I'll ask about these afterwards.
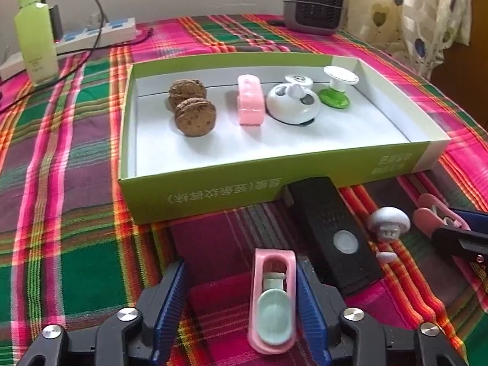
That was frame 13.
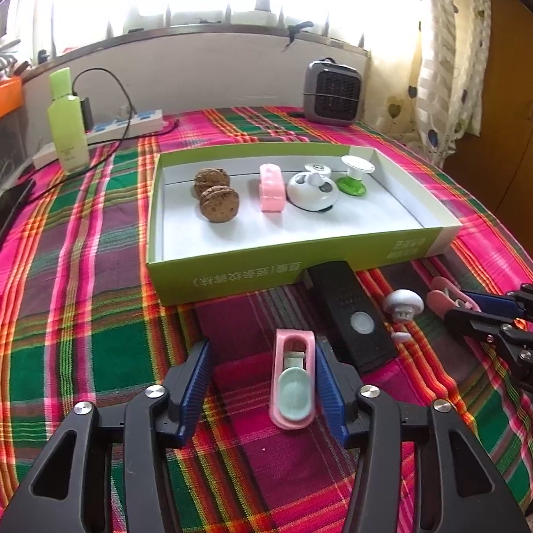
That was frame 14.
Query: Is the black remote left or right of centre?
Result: right
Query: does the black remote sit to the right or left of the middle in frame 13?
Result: right
